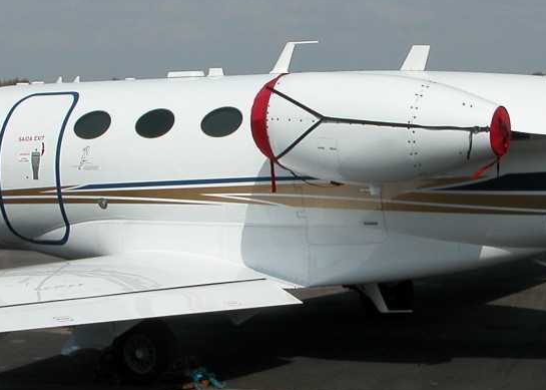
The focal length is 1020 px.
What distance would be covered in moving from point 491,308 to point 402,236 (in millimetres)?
2948

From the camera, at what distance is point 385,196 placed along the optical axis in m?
9.64

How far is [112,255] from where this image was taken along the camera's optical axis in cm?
1103

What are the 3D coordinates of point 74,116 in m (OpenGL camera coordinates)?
(-2.18, 0.87, -11.45)

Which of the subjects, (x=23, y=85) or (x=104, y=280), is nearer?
(x=104, y=280)

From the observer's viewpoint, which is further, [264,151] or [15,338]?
[15,338]

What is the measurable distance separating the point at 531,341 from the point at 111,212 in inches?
182

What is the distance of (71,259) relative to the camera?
38.4 feet

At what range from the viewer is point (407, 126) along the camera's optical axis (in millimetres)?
8515

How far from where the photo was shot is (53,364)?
1067 centimetres

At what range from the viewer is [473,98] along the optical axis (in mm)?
8461

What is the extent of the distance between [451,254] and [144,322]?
115 inches

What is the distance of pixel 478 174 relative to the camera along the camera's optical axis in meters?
9.25

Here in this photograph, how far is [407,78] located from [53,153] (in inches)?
173

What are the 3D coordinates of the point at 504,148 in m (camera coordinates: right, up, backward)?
(1.93, 0.38, -8.32)

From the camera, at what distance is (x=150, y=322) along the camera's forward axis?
380 inches

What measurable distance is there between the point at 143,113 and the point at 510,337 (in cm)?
458

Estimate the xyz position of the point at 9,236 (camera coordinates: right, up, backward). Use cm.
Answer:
(-296, -45, -1189)

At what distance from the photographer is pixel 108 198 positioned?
11012 mm

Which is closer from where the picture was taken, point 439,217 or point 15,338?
point 439,217

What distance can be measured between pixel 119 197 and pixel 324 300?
345 cm
